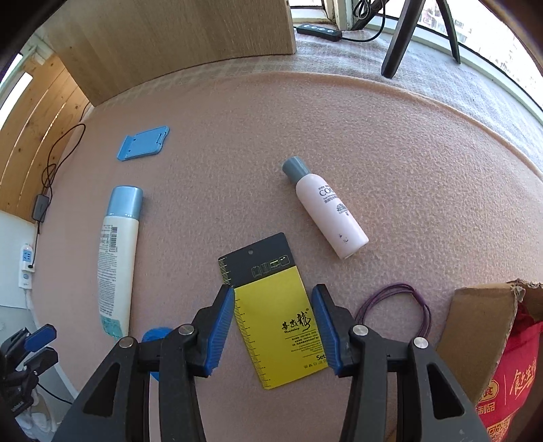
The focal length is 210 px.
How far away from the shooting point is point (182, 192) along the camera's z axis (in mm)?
164

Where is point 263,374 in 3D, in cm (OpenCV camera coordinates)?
(-0.6, 9.2, 11.8)

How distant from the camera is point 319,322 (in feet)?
0.326

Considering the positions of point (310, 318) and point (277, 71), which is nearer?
point (310, 318)

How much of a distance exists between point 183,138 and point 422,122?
22.6 centimetres

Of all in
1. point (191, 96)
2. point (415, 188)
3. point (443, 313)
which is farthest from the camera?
point (191, 96)

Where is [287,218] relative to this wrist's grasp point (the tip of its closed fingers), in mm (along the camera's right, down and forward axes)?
(9, -48, 9)

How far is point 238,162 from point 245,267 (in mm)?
82

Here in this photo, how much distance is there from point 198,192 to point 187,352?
12.5 cm

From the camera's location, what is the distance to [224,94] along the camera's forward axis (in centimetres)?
18.3

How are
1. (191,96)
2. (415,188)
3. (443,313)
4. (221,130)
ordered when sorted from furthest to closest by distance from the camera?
(191,96) > (221,130) > (415,188) > (443,313)

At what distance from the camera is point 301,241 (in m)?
0.132

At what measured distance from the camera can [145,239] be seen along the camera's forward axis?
164mm

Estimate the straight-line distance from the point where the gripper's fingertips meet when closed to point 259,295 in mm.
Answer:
10

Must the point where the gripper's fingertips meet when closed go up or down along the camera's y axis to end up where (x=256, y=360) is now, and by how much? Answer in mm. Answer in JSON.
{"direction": "down", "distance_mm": 46}

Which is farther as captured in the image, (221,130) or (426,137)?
(221,130)

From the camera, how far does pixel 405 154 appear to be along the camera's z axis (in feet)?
0.418

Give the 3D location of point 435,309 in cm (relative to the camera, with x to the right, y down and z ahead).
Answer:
(10.8, 4.9, 10.1)

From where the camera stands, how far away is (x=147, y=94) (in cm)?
23.8

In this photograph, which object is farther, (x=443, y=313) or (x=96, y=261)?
(x=96, y=261)

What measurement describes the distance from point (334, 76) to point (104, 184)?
0.302 meters

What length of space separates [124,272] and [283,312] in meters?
0.134

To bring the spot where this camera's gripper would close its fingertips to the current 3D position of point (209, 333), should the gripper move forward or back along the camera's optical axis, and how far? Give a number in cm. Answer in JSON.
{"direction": "back", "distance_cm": 5.2}

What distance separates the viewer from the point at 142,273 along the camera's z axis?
15.8 cm

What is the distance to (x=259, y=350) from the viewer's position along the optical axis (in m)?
0.122

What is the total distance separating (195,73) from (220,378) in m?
0.352

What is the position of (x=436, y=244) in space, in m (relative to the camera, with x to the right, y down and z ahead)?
(0.111, 0.006, 0.110)
